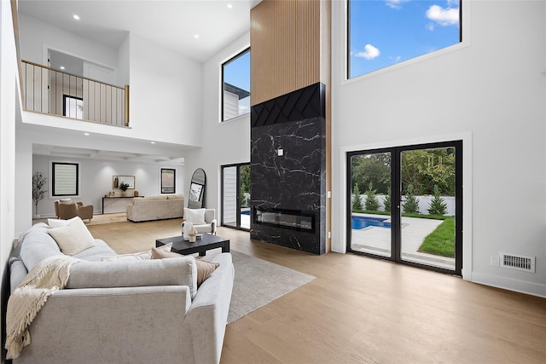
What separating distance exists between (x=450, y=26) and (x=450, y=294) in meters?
3.60

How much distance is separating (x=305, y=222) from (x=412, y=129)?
2.33 m

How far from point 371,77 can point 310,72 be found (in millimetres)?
1079

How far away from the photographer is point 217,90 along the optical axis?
24.7 feet

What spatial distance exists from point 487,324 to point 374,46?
4.22 metres

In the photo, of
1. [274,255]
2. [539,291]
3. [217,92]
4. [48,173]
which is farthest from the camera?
[48,173]

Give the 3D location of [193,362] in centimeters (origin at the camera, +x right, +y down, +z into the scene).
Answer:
(-48, 108, 151)

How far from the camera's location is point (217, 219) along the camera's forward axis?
7504mm

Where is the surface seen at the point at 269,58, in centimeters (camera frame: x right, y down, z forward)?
(-8, -261, 532)

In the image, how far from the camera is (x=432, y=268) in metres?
3.64

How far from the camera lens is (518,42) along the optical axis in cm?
300

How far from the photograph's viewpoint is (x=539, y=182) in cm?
286

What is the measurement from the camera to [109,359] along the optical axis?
1.48 meters

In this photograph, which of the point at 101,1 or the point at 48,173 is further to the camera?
the point at 48,173

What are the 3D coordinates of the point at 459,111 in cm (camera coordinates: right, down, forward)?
(250, -95, 339)

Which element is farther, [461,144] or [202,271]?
[461,144]

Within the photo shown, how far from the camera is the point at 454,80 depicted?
3438 millimetres

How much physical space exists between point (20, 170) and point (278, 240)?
6029 mm

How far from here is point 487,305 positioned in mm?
2629

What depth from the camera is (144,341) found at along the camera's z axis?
4.90 ft

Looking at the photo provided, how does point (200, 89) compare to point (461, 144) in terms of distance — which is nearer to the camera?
point (461, 144)

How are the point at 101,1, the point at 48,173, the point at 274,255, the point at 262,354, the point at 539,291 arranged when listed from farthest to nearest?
the point at 48,173 > the point at 101,1 > the point at 274,255 > the point at 539,291 > the point at 262,354

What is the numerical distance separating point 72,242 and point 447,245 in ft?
16.5
